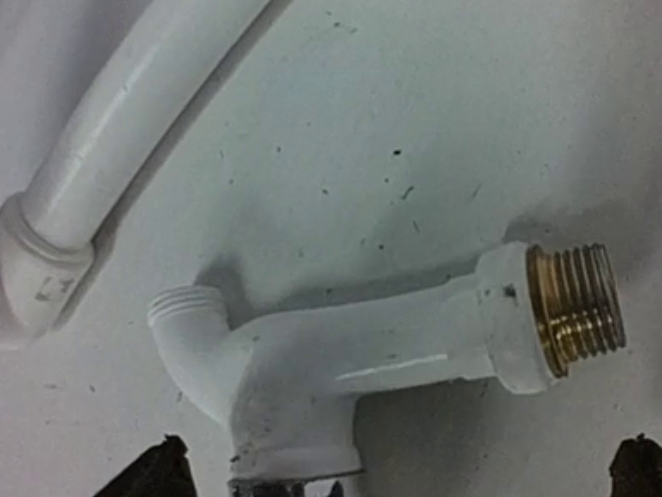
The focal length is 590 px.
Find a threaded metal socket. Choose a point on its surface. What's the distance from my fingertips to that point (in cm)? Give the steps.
Where the fingertips would meet: pixel (411, 479), depth ~ 9.4 cm
Threaded metal socket: pixel (573, 289), depth ~ 10.0 cm
Forward = object depth - fingertip depth = 10.0 - 9.4 = 0.6 cm
Right of the fingertips ~ 2.8 cm
Down from the fingertips ~ -3.2 cm
Straight-line distance = sqrt(forward**2 + right**2 + down**2) = sqrt(0.6**2 + 2.8**2 + (-3.2)**2) = 4.3 cm
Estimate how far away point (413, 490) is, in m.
0.123
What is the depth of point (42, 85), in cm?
20.7
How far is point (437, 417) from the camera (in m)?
0.125
